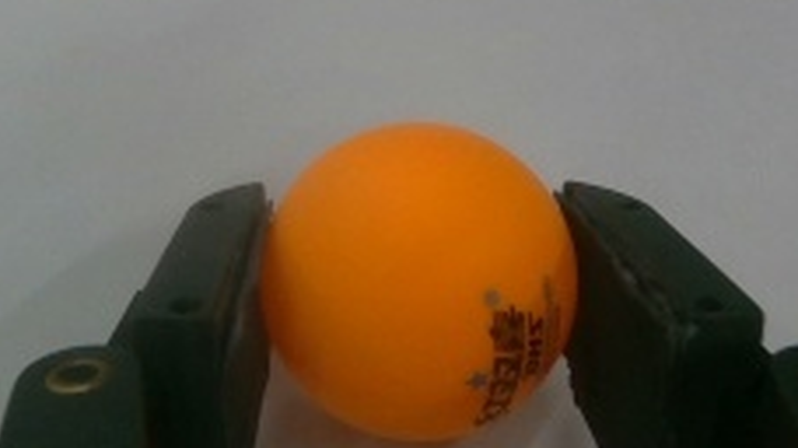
For the orange table tennis ball at column 418, row 260, the width is 0.03 meters.
As far as I can tell, the orange table tennis ball at column 418, row 260 is 0.07 meters from the camera.
